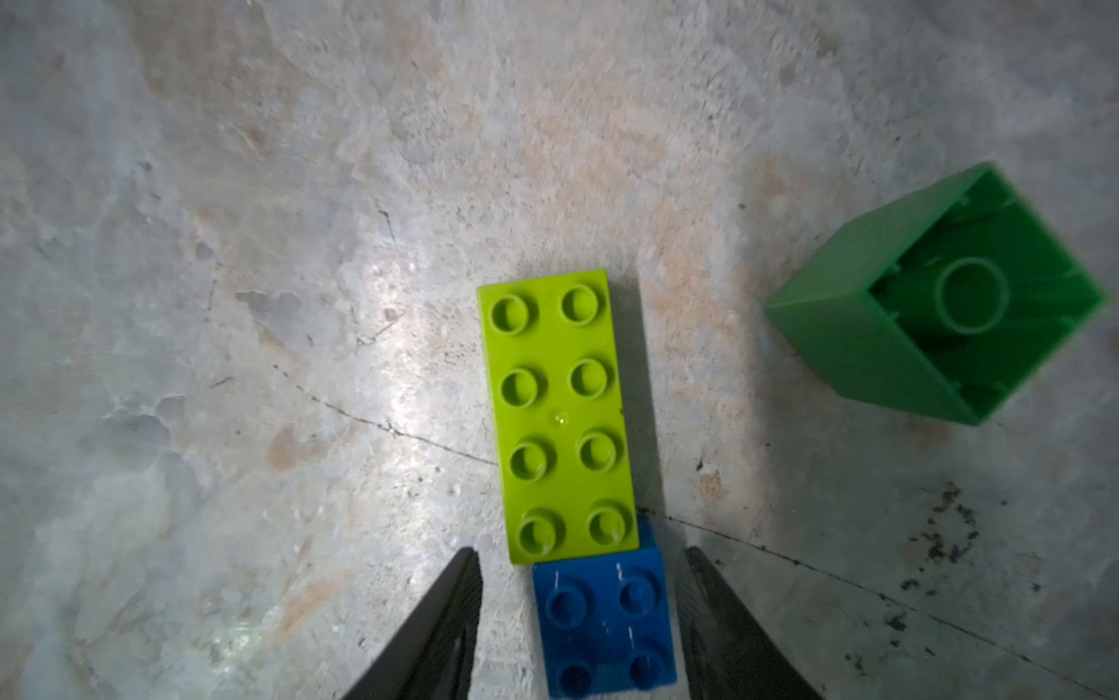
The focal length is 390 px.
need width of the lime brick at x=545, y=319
It's about 3.1 cm across.
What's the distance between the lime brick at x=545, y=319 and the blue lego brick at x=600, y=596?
6.4 cm or so.
